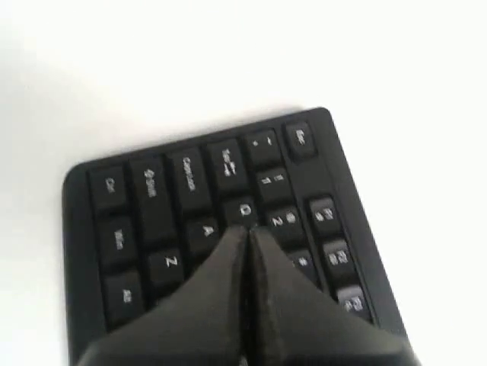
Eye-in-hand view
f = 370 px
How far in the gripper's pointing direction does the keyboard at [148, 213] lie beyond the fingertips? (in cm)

Approx. 5.4 centimetres

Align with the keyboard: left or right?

Left

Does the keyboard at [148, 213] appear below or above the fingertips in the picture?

Above

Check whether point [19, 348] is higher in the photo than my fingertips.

No

